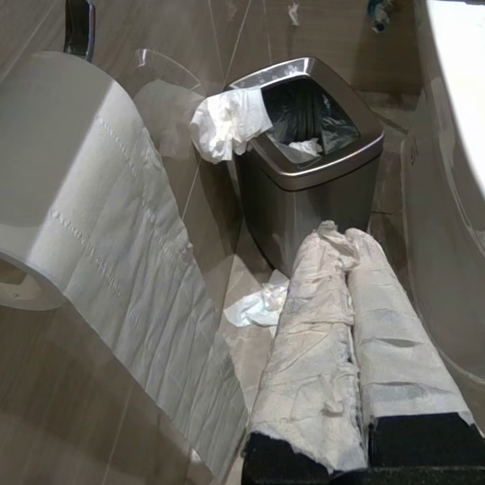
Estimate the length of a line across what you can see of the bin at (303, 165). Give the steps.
Real size ≈ 22.6 cm
Edges: (238, 177), (381, 151)
Size in pixels = √((381 − 238)² + (177 − 151)²) = 145 px
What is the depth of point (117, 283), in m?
0.256
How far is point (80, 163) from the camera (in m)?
0.218
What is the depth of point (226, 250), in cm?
87.0
